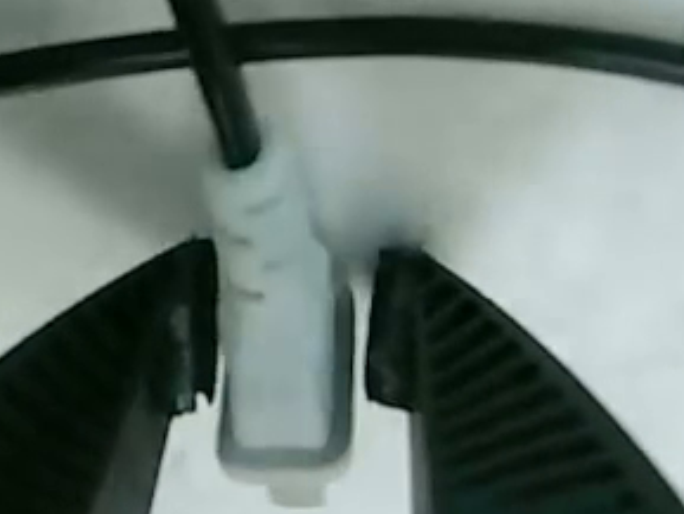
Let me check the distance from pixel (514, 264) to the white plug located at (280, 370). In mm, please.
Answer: 28
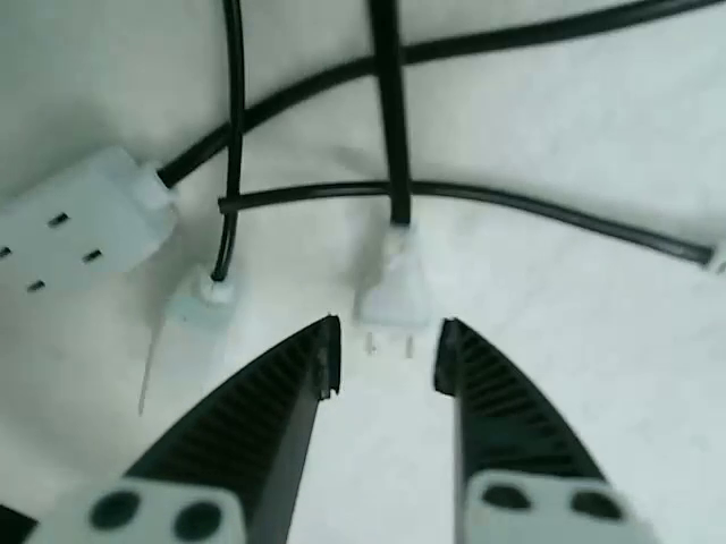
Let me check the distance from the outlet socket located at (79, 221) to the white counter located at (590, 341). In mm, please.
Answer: 153
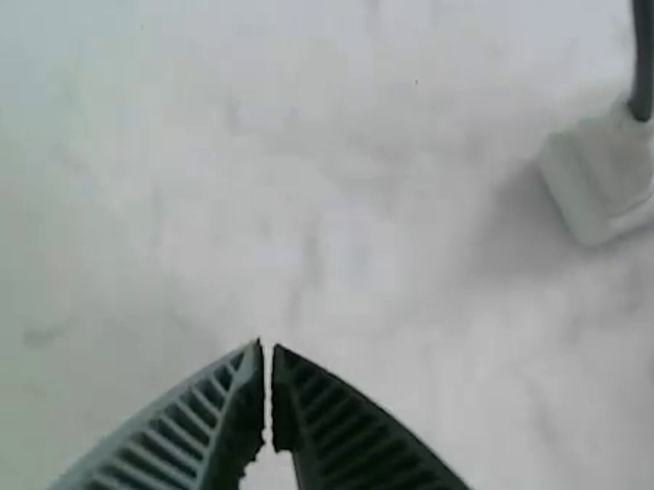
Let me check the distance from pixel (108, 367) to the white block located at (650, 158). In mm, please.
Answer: 146
